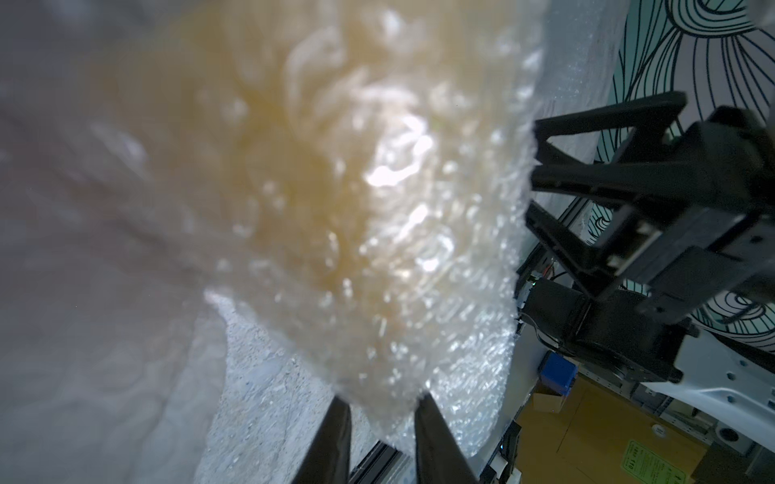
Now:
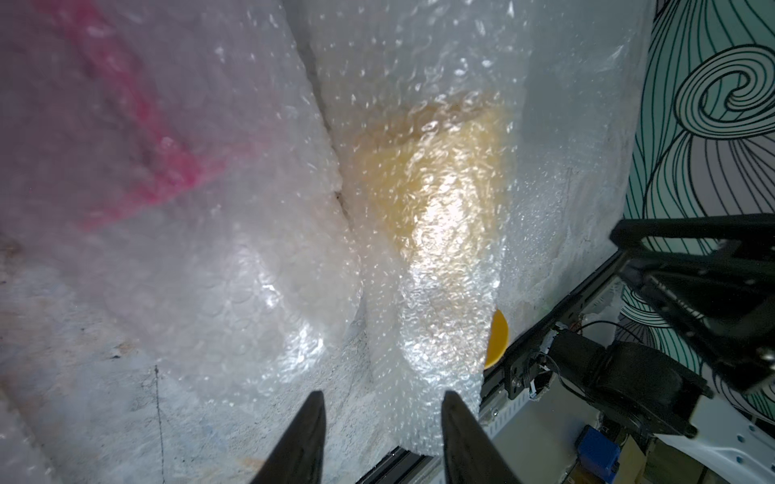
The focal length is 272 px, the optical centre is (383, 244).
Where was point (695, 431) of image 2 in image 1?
[680, 374]
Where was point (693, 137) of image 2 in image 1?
[682, 36]
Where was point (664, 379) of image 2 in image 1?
[645, 323]
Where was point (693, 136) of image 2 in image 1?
[683, 34]
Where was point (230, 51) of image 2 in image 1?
out of view
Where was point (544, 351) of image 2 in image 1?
[519, 305]
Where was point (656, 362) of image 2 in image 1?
[638, 309]
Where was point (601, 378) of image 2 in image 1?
[579, 329]
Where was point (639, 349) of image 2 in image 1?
[620, 296]
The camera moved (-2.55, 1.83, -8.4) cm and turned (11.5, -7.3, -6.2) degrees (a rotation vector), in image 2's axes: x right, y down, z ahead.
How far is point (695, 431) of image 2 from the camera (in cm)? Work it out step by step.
Match in image 1: (680, 374)
Lens distortion: small, but non-square pixels can throw off triangulation
Depth by eye ≈ 27.0 cm
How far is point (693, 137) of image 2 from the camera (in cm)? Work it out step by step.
Match in image 1: (682, 36)
Lens distortion: small, but non-square pixels can throw off triangulation
Depth by eye ≈ 43.4 cm
